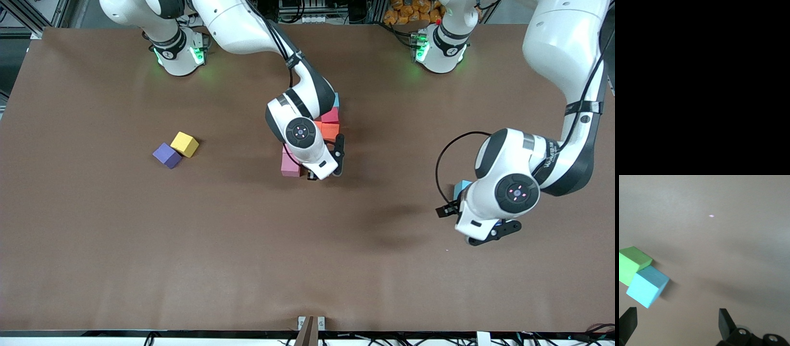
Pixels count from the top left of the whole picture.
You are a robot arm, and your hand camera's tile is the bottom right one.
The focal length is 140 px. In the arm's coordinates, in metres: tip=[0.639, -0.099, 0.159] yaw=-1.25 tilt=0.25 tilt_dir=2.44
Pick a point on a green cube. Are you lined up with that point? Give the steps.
Green cube: pixel (626, 265)
Spot straight below the gripper: (697, 274)
Offset right in the picture ≈ -0.140 m
Offset up in the picture ≈ 0.031 m
Picture right, in the arm's axes = (cos(yaw), sin(yaw)) = (cos(-1.25), sin(-1.25)) = (0.315, -0.949)
Picture up, in the arm's axes = (-sin(yaw), cos(yaw)) = (0.949, 0.315)
Move = offset right × picture right + offset up × picture up = -0.140 × (0.315, -0.949) + 0.031 × (0.949, 0.315) = (-0.015, 0.143) m
New position = tip + move = (0.639, -0.099) + (-0.015, 0.143) = (0.624, 0.044) m
Length of the move = √((-0.015)² + 0.143²) = 0.144 m
Lined up (within 0.02 m)? 0.144 ≥ 0.02, so no
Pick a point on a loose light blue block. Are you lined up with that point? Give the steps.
Loose light blue block: pixel (648, 286)
Spot straight below the gripper: (697, 274)
Offset right in the picture ≈ -0.094 m
Offset up in the picture ≈ -0.013 m
Picture right, in the arm's axes = (cos(yaw), sin(yaw)) = (cos(-1.25), sin(-1.25)) = (0.315, -0.949)
Picture up, in the arm's axes = (-sin(yaw), cos(yaw)) = (0.949, 0.315)
Move = offset right × picture right + offset up × picture up = -0.094 × (0.315, -0.949) + (-0.013) × (0.949, 0.315) = (-0.042, 0.085) m
New position = tip + move = (0.639, -0.099) + (-0.042, 0.085) = (0.597, -0.014) m
Length of the move = √((-0.042)² + 0.085²) = 0.095 m
Lined up (within 0.02 m)? 0.095 ≥ 0.02, so no
